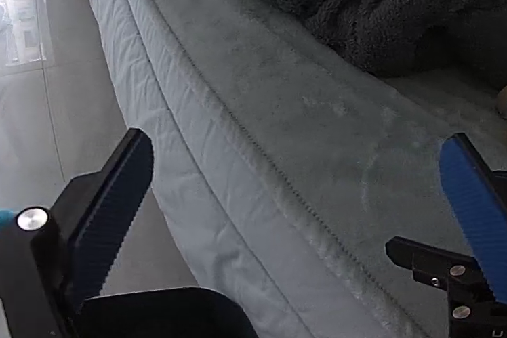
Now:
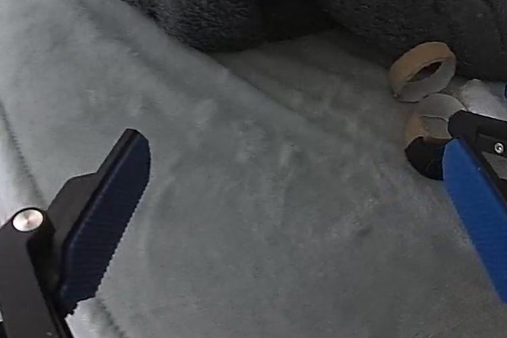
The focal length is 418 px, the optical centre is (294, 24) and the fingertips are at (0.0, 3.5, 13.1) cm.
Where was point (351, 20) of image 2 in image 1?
[476, 59]
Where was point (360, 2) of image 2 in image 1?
[485, 45]
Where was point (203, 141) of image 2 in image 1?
[389, 133]
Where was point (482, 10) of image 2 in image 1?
out of view
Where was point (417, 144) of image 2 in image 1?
out of view
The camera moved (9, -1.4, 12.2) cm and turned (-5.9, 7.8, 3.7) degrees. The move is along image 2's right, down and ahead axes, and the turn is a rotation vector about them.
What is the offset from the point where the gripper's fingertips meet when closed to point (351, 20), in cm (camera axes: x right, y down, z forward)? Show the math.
In image 1: (476, 59)
Lens distortion: too large to triangulate
Depth by eye ~ 30.0 cm
Right of the camera = (x - centre x) * depth / focal length = (351 - 294) * 30.0 / 418 = 4.1 cm
Down from the camera = (y - centre y) * depth / focal length = (20 - 24) * 30.0 / 418 = -0.3 cm
From the fingertips = (right, down, depth) - fingertips = (4.1, -0.3, 30.0) - (0.0, 3.5, 13.1) = (4.1, -3.8, 16.9) cm
Is that point where the fingertips would close? no
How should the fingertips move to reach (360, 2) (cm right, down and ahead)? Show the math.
In image 1: (485, 45)
Lens distortion: too large to triangulate
Depth by eye ~ 28.1 cm
Right of the camera = (x - centre x) * depth / focal length = (360 - 294) * 28.1 / 418 = 4.4 cm
Down from the camera = (y - centre y) * depth / focal length = (2 - 24) * 28.1 / 418 = -1.5 cm
From the fingertips = (right, down, depth) - fingertips = (4.4, -1.5, 28.1) - (0.0, 3.5, 13.1) = (4.4, -5.0, 15.0) cm
Is that point where the fingertips would close? no
